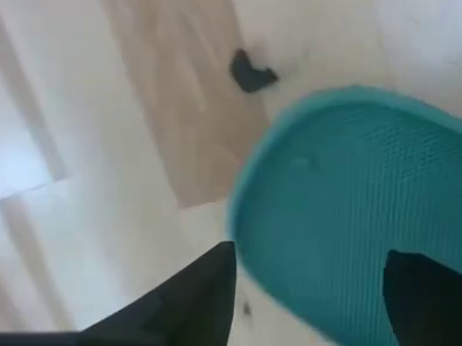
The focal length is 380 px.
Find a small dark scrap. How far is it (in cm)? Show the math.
Position in the image: (252, 74)
Endpoints: (230, 61), (267, 86)
Size in the image = sqrt((267 - 230)^2 + (86 - 61)^2) = 45 px
Physical size ≈ 1.6 cm
Distance = focal length * physical size / size in the image = 380 * 1.6 / 45 = 13.5 cm
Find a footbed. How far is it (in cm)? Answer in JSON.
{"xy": [425, 188], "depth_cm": 12.9}
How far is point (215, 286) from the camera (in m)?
0.081
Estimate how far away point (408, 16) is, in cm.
11.9
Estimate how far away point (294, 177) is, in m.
0.138
